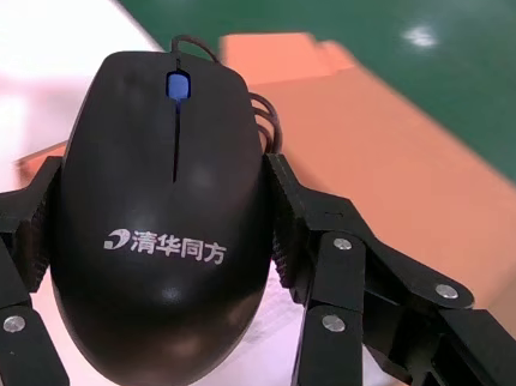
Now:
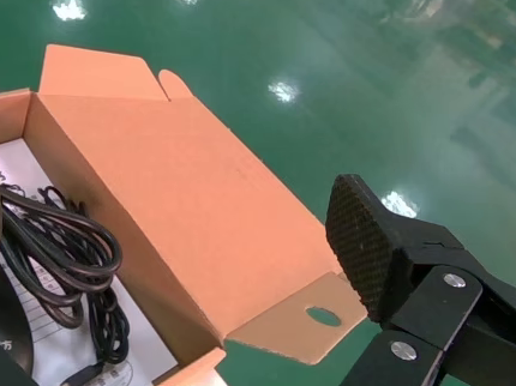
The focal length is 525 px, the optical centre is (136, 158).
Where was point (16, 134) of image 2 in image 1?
hidden
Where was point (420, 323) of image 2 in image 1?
on the gripper
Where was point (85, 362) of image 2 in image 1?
hidden
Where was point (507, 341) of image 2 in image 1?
on the gripper
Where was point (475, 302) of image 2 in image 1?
on the gripper
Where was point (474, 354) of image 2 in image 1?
on the gripper
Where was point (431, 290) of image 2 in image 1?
on the gripper
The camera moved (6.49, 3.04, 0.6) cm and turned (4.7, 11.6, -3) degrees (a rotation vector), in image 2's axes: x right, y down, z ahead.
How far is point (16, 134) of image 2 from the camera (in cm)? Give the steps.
Match in image 1: hidden, so can't triangulate
Estimated depth ≈ 41.9 cm
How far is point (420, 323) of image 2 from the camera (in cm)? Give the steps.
Match in image 1: it moves with the camera, so can't triangulate
Estimated depth ≈ 8.6 cm
